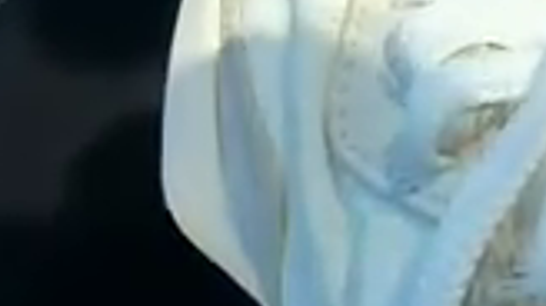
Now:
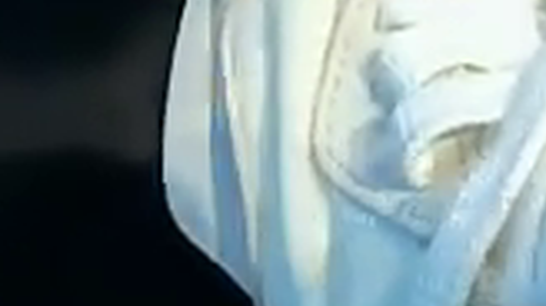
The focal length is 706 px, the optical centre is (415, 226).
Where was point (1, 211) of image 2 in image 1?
[83, 187]
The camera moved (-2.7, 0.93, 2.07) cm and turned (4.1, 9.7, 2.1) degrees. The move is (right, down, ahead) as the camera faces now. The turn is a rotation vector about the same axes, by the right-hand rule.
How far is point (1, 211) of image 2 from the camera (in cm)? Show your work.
Match in image 1: (83, 187)
Lens distortion: too large to triangulate
Estimated depth: about 14.6 cm
